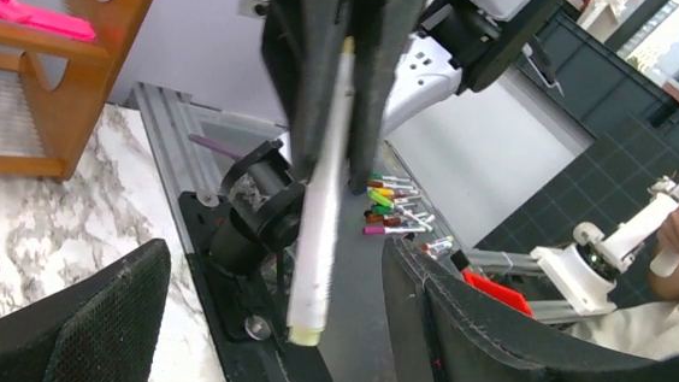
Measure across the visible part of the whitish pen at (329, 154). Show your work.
Real span ≈ 10.8 cm
Edges: (303, 344), (345, 39)
Span in pixels = √((345 − 303)² + (344 − 39)²) = 308 px
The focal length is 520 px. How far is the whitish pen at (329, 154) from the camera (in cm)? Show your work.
Distance = focal length × real span / span in pixels = 520 × 10.8 / 308 = 18.2 cm
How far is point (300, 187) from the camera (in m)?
0.488
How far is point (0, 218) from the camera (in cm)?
46.2
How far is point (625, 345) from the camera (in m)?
1.028
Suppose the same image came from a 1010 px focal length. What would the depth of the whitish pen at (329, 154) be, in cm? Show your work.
Distance = focal length × real span / span in pixels = 1010 × 10.8 / 308 = 35.4 cm
